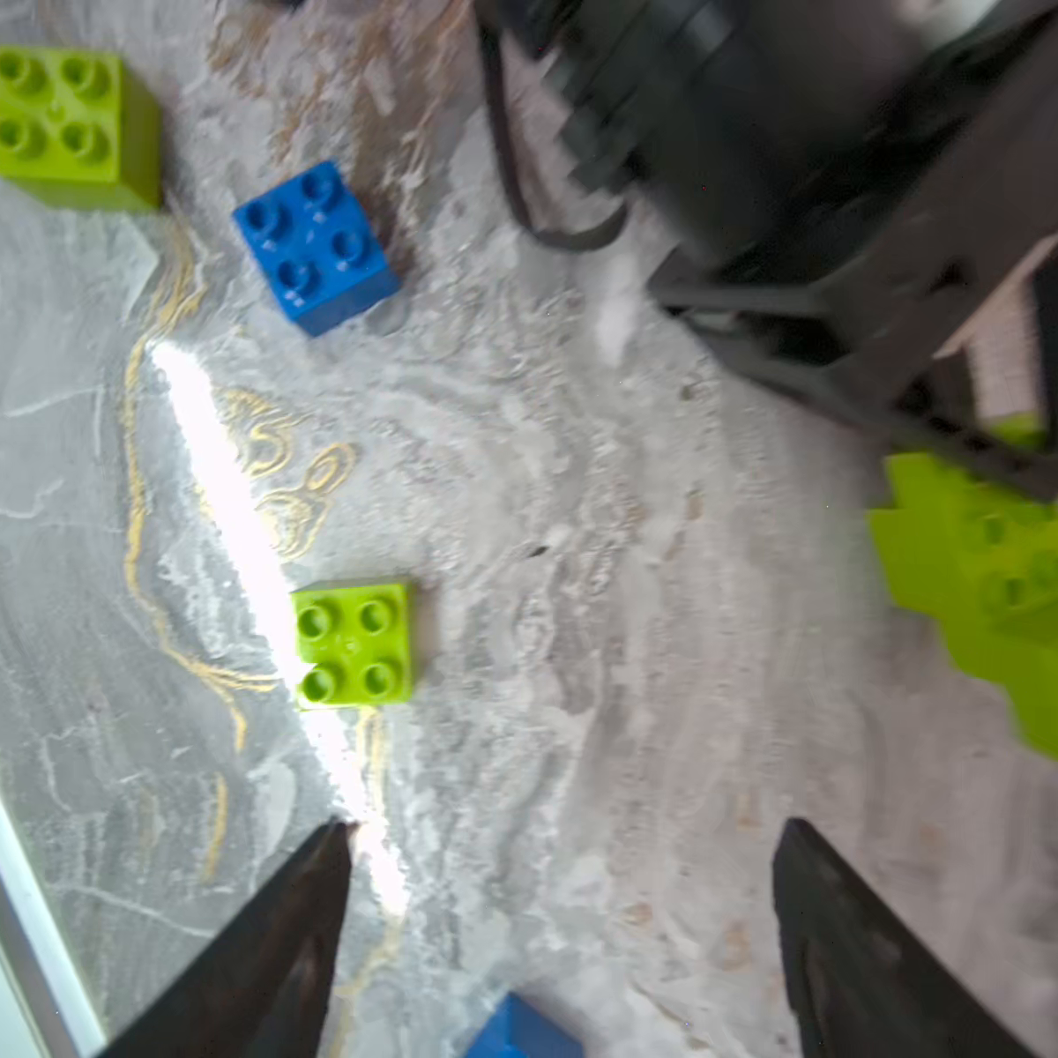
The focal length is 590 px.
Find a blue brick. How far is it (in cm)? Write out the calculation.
Pixel: (302, 226)
Edge pixels: (266, 277), (367, 223)
Apparent span = sqrt((367 - 266)^2 + (277 - 223)^2) = 115 px
Real span ≈ 3.1 cm
Depth = focal length * real span / apparent span = 590 * 3.1 / 115 = 15.9 cm
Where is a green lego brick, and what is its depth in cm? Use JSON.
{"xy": [73, 134], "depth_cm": 15.8}
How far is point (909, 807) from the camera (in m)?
0.20
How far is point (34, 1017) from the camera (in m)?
0.18
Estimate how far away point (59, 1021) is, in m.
0.18
